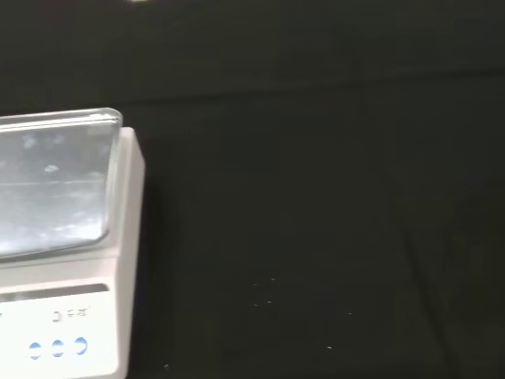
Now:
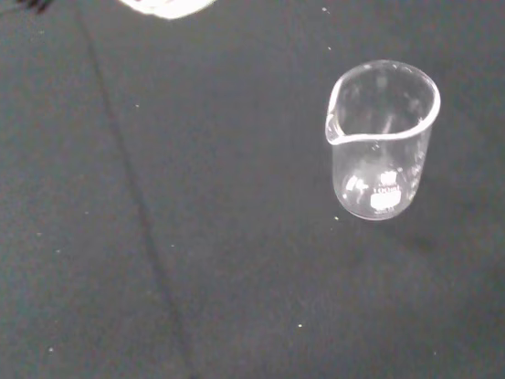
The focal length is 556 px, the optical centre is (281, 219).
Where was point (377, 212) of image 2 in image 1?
out of view
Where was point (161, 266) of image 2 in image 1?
[424, 280]
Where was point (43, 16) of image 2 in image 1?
[336, 95]
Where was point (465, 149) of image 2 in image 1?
out of view
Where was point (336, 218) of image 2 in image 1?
out of view
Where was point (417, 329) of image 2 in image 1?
out of view
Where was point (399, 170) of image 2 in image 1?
out of view
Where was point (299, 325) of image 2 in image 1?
out of view
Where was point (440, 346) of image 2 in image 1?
out of view
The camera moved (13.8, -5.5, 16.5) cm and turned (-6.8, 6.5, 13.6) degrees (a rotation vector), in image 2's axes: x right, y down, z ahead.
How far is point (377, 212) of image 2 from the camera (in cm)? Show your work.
In image 1: out of view, so can't triangulate
Estimated depth ≈ 32.1 cm
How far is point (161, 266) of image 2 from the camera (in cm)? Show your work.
In image 1: (424, 280)
Lens distortion: small
With the camera's turn undone = (424, 280) rotated by (6.8, -6.5, -13.6) degrees = (361, 187)
Disparity in x = 361 - 161 = 200 px
Pixels from centre = 361 - 281 = 80 px
Depth = (focal length × move right - pixels from centre × move ahead) / disparity = (556 × 13.8 - 80 × 16.5) / 200 = (7672.8 - 1320) / 200 = 6352.8 / 200 = 31.8 cm
